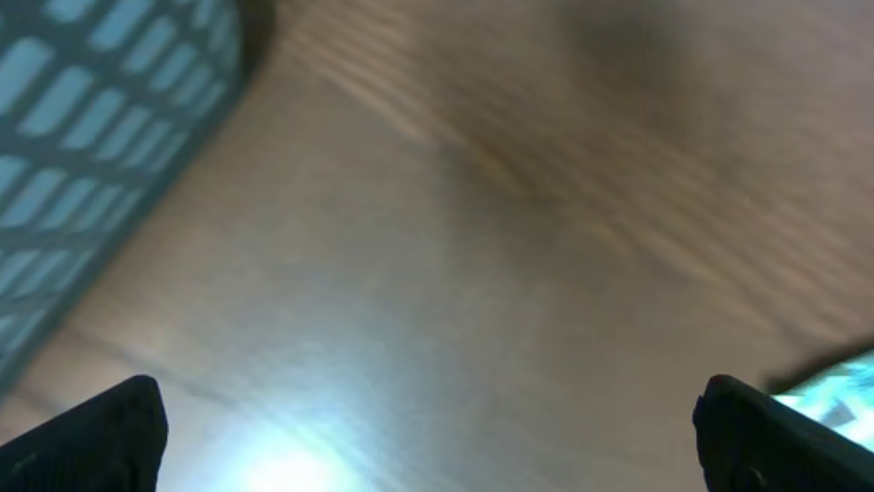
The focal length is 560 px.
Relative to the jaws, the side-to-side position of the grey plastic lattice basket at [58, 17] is 11.1 cm left.
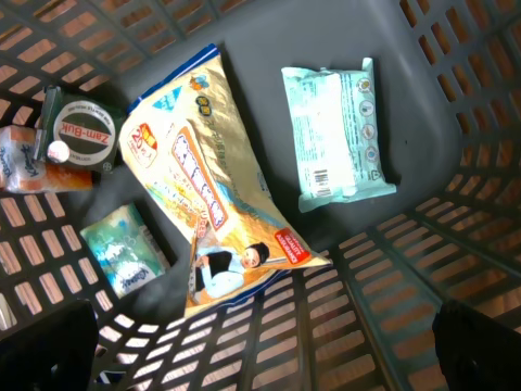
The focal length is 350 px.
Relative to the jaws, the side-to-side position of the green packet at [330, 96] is 5.7 cm right.
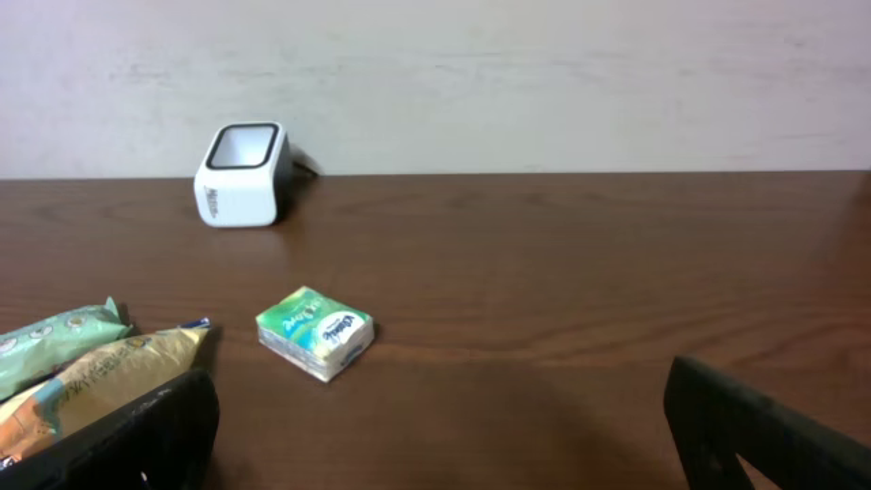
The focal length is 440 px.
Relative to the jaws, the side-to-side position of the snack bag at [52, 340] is 26.0 cm left.
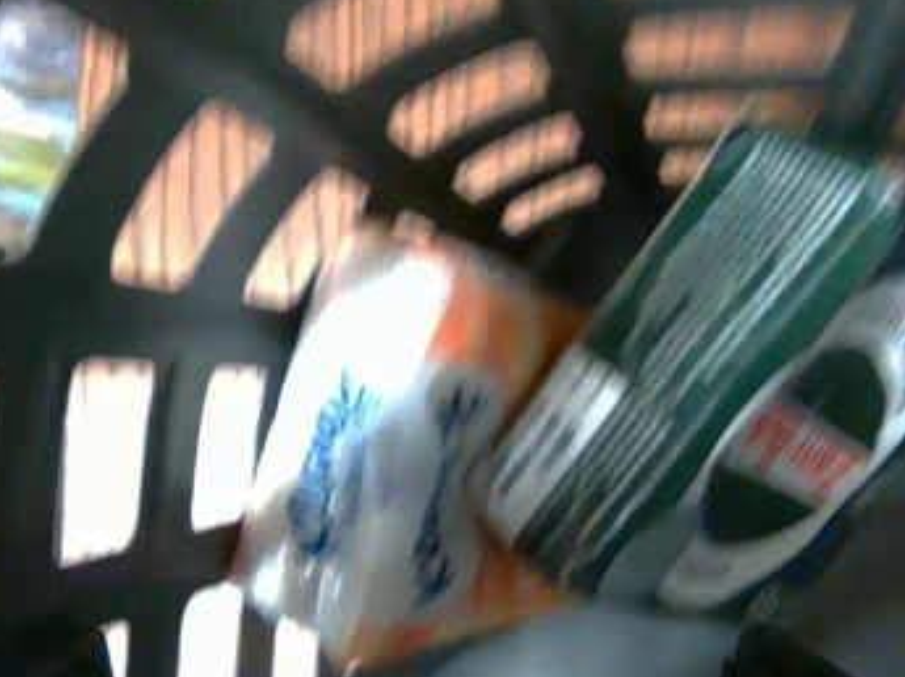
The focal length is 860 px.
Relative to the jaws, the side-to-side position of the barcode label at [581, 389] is 2.3 cm right.
